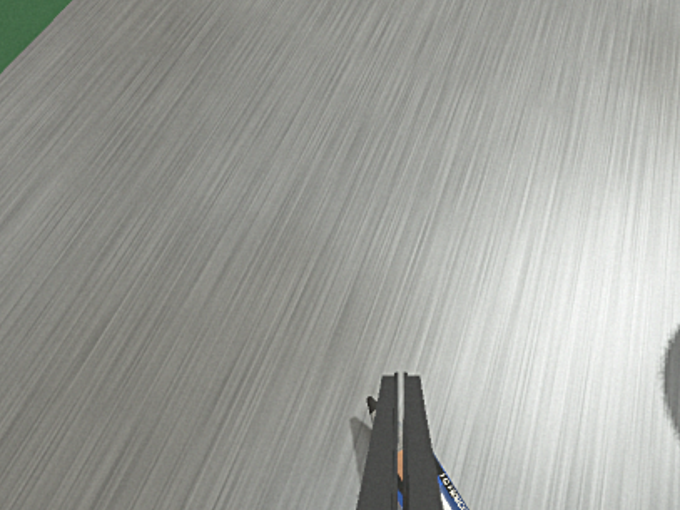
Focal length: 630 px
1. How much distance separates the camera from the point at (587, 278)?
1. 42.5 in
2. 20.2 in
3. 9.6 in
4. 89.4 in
3.
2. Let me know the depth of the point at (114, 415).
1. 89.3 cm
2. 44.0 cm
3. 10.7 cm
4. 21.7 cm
4.
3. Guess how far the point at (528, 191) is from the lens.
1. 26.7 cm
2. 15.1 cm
1.
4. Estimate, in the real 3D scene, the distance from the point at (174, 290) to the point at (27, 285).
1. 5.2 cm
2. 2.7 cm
1.
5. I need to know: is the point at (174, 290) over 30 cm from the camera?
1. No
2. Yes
1.
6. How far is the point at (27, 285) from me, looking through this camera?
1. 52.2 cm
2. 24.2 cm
2.
